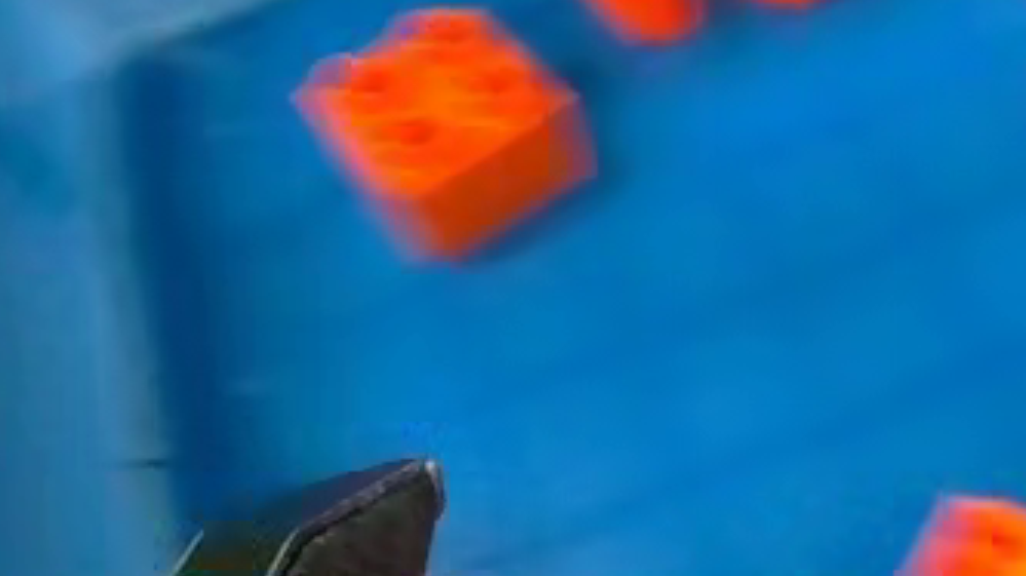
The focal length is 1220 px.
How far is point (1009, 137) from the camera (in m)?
0.203
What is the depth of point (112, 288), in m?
0.215
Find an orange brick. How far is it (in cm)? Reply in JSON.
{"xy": [454, 127], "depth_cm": 20.0}
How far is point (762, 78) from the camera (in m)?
0.218
